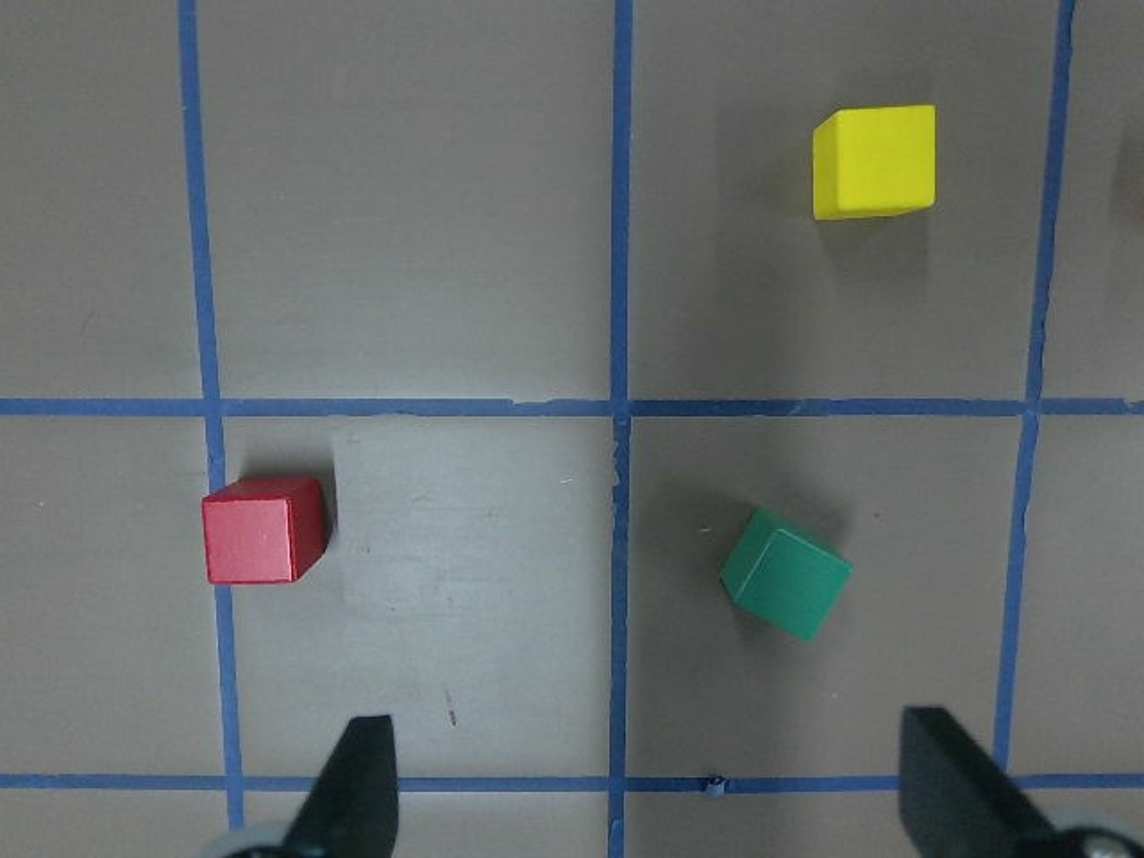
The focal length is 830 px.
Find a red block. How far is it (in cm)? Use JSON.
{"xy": [263, 526], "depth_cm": 44.0}
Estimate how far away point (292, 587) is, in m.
0.500
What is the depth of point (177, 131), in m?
0.459
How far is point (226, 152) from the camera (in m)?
0.461
